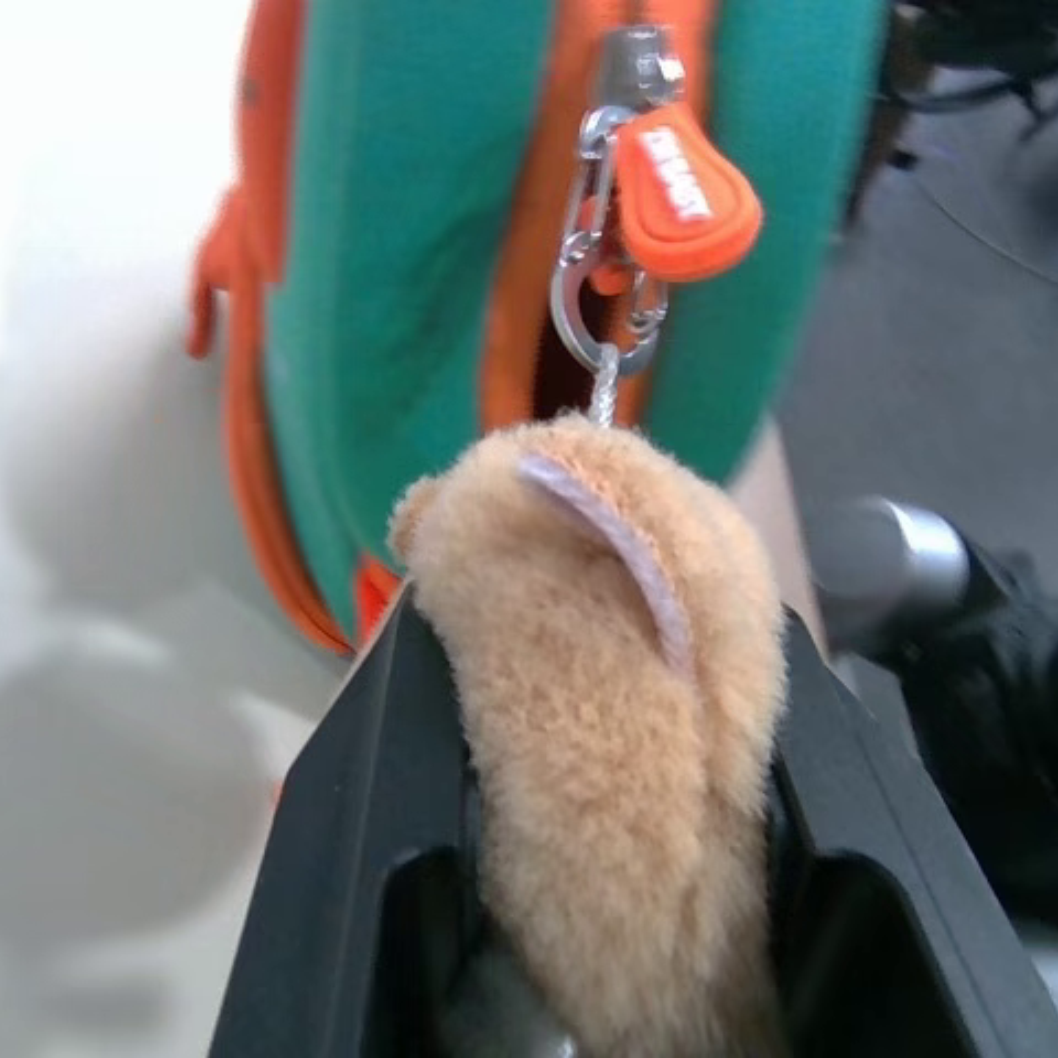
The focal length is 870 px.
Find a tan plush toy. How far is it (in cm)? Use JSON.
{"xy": [596, 594], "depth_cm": 6.5}
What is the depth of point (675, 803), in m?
0.06
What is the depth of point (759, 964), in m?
0.06
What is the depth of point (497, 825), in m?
0.06
